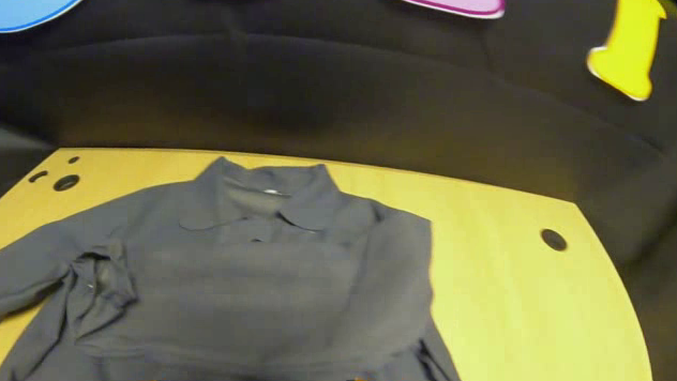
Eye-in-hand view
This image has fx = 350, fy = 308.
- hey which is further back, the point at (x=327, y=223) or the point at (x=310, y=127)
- I'd go with the point at (x=310, y=127).
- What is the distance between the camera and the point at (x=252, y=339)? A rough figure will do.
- Somewhere near 276 millimetres.
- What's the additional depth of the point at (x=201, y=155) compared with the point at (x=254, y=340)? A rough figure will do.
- Around 310 millimetres deeper.
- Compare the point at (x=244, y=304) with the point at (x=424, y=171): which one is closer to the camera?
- The point at (x=244, y=304) is closest.
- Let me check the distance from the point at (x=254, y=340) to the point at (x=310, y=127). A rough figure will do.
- It's about 372 millimetres.
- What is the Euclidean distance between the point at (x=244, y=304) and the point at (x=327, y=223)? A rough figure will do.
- It's about 177 millimetres.
